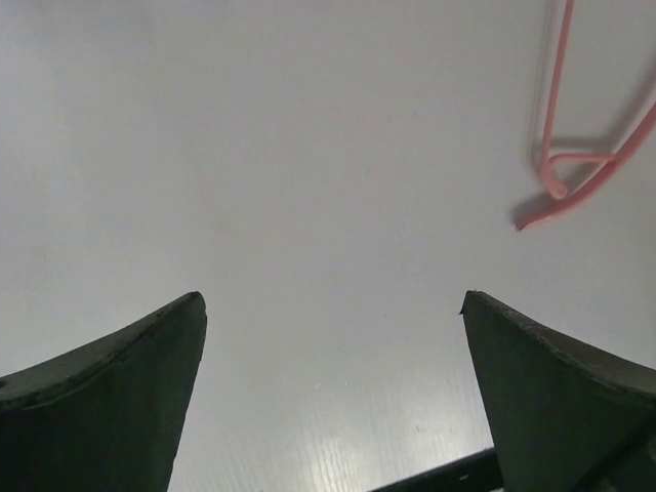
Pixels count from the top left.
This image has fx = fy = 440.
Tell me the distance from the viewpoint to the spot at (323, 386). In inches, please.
11.7 in.
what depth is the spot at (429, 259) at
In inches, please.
11.4 in.
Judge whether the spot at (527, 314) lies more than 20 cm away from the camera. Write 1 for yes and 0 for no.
1
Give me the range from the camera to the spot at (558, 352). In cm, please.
9.0 cm.
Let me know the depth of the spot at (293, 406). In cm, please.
29.6 cm.
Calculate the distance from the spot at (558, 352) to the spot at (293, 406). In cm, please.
23.4 cm.
